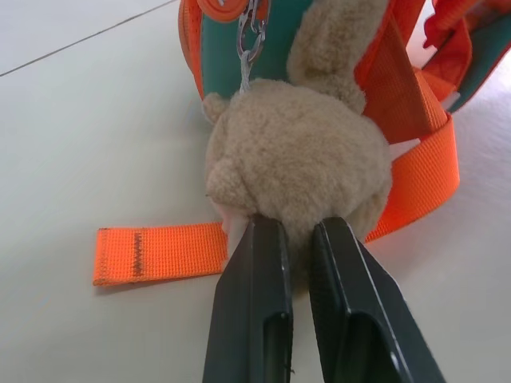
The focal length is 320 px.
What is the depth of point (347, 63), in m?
0.101
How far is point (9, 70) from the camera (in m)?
0.219
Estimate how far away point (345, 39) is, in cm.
9.6
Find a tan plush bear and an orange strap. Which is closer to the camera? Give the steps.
Tan plush bear: at (295, 151), depth ≈ 8.4 cm
Orange strap: at (159, 254), depth ≈ 13.3 cm
Compare the depths: 8.4 < 13.3
Answer: tan plush bear
